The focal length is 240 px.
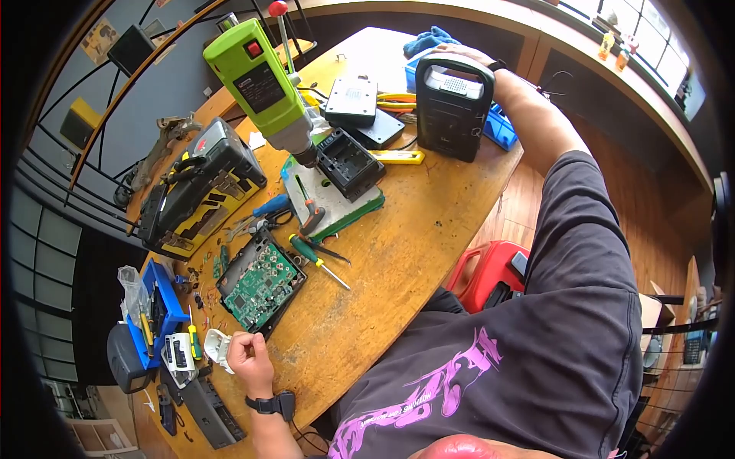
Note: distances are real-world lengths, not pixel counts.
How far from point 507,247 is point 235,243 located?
80.2 centimetres

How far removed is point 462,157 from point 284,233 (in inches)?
16.71

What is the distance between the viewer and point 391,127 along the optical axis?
1.605ft

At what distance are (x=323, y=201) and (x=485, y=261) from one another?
0.55 metres

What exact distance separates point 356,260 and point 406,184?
0.19 metres

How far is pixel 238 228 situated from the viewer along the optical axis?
20.89 inches

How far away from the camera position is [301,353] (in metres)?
0.42

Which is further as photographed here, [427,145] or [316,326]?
[427,145]

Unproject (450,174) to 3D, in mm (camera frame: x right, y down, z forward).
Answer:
(175, -125, 477)

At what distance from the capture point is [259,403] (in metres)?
0.34

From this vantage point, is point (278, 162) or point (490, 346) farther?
point (278, 162)

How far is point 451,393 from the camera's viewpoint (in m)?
0.23

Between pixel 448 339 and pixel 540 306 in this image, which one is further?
pixel 448 339

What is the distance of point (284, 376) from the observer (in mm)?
409

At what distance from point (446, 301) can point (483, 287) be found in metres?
0.16

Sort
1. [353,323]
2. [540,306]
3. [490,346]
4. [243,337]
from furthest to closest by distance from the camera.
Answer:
[353,323] → [243,337] → [490,346] → [540,306]

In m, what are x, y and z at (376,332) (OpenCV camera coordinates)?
(0.012, 0.188, 0.414)

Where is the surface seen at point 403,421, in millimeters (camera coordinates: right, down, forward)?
(42, 235, 220)

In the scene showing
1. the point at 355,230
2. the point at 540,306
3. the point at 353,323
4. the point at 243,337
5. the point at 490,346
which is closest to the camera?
the point at 540,306

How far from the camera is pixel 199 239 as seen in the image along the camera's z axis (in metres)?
0.51

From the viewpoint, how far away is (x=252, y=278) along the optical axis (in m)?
0.44

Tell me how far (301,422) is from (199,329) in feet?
1.18

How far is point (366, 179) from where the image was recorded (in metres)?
0.44
